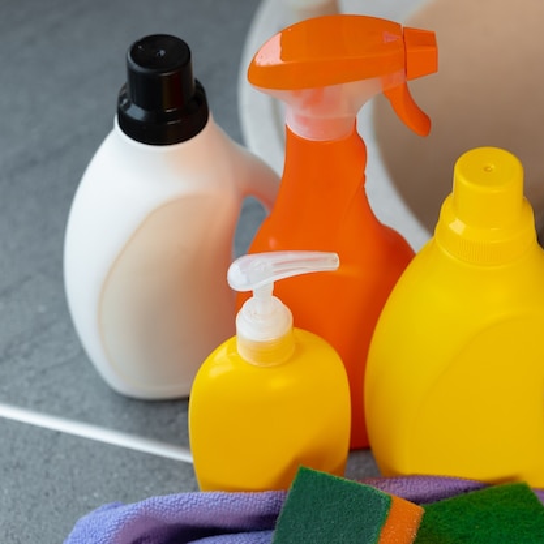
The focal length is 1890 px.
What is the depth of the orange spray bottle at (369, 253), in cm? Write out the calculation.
Edge pixels: (399, 24), (350, 447)
True size ≈ 24.6 cm
Size in pixels = √((399 − 350)² + (447 − 24)²) = 426 px
Depth = focal length × true size / size in pixels = 1890 × 24.6 / 426 = 109.1 cm
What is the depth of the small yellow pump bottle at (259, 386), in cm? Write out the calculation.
Edge pixels: (270, 252), (270, 490)
True size ≈ 13.6 cm
Size in pixels = 490 − 252 = 238 px
Depth = focal length × true size / size in pixels = 1890 × 13.6 / 238 = 108.0 cm
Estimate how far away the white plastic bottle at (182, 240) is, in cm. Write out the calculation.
Edge pixels: (190, 50), (91, 361)
True size ≈ 19.9 cm
Size in pixels = √((190 − 91)² + (361 − 50)²) = 326 px
Depth = focal length × true size / size in pixels = 1890 × 19.9 / 326 = 115.4 cm
